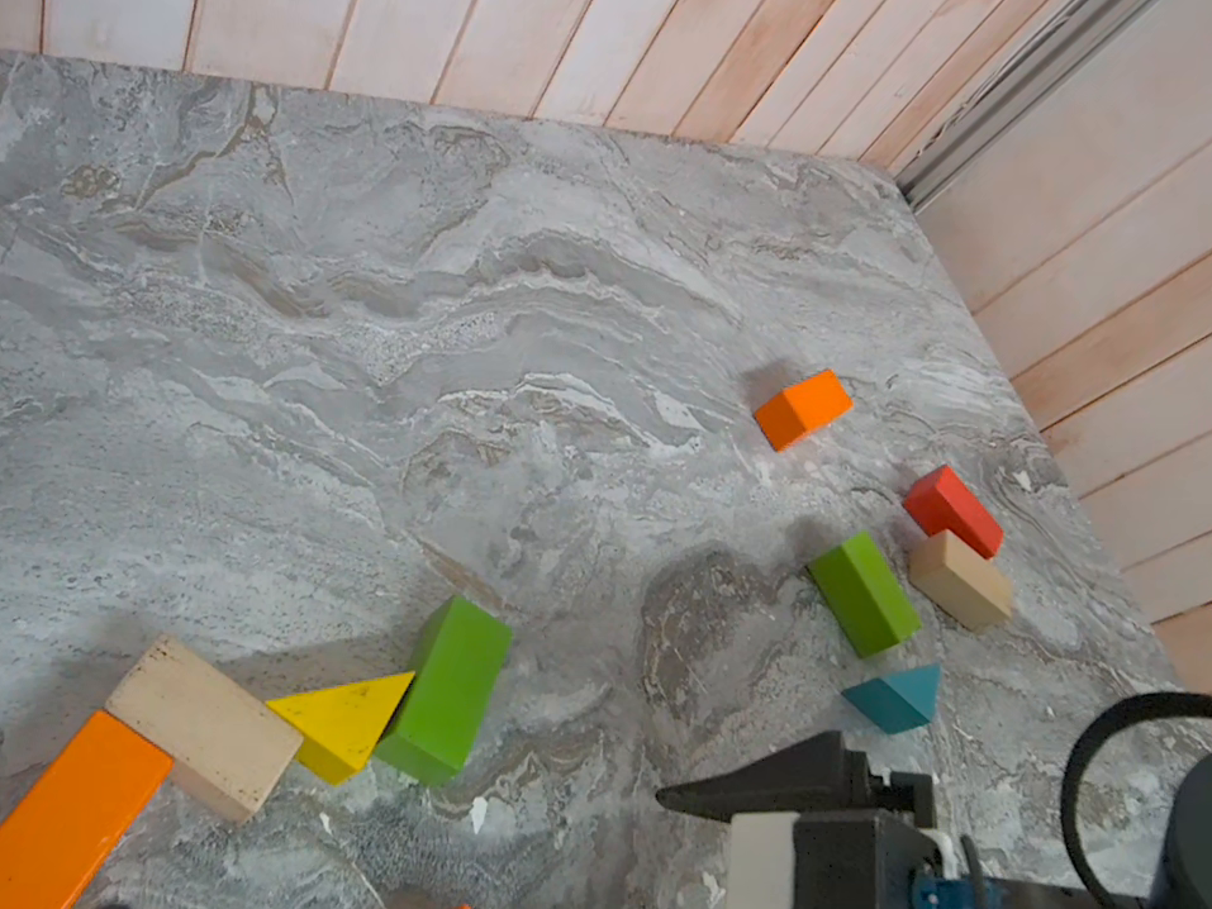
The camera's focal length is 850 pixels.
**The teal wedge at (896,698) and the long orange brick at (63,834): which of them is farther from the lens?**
I'd go with the teal wedge.

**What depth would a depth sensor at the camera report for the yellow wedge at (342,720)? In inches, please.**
I'd say 11.9in.

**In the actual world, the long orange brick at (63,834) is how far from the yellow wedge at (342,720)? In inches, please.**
Estimated: 3.4in.

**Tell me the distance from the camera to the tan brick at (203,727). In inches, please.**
About 11.0in from the camera.

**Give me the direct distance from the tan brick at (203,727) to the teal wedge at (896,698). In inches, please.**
I'd say 13.5in.

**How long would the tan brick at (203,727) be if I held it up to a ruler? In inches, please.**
It's 2.3in long.

